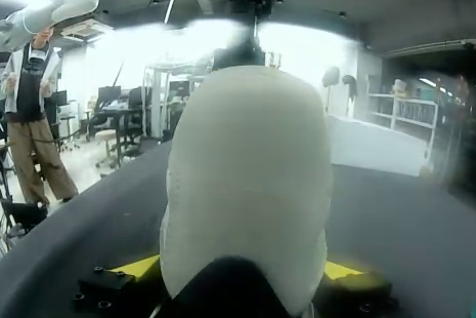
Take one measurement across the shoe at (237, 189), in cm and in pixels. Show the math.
True size ≈ 5.6 cm
Opposite edges: (166, 182), (330, 200)
Size in pixels = sqrt((330 - 166)^2 + (200 - 182)^2) = 165 px
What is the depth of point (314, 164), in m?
0.07
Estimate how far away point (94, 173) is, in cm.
220.7
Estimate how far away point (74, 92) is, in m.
3.76
